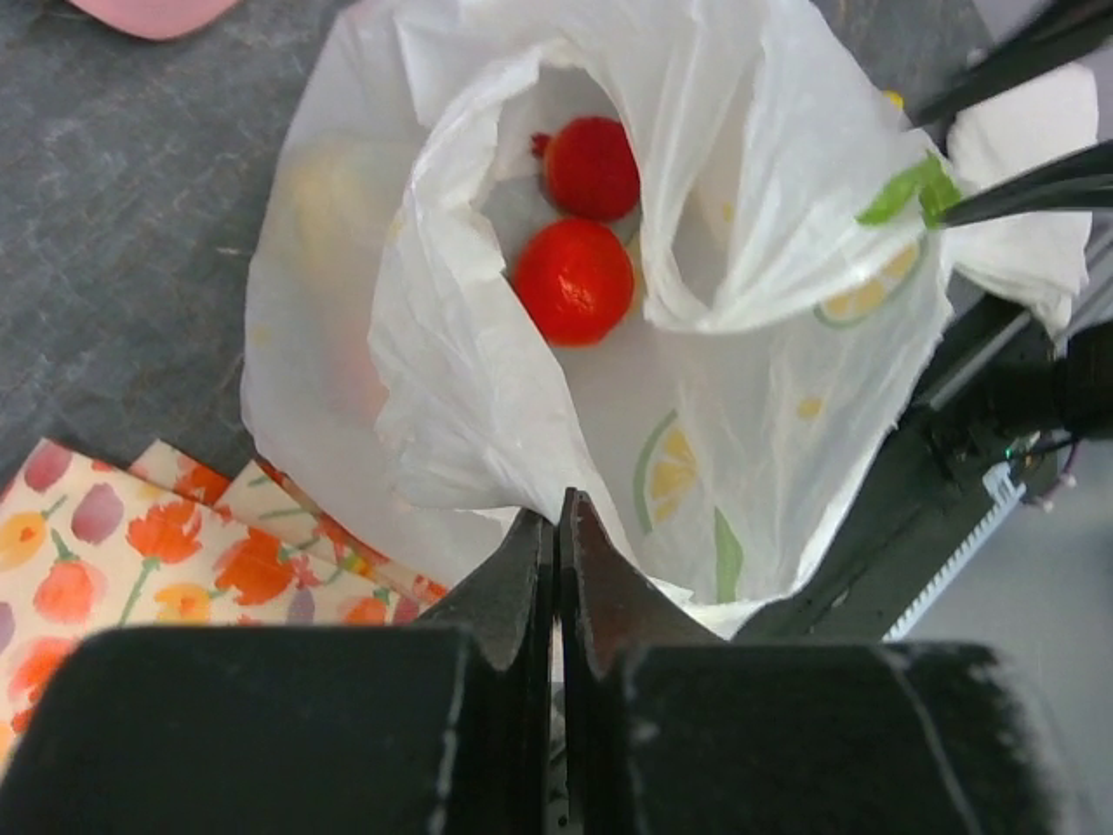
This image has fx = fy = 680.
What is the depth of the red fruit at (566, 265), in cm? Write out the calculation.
Real size ≈ 7.4 cm
Edge pixels: (543, 229), (608, 330)
Apparent size = √((608 − 543)² + (330 − 229)²) = 120 px
Depth = focal length × real size / apparent size = 680 × 7.4 / 120 = 41.9 cm
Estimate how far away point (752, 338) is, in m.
0.329
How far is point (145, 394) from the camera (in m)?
0.360
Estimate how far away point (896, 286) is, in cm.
29.2
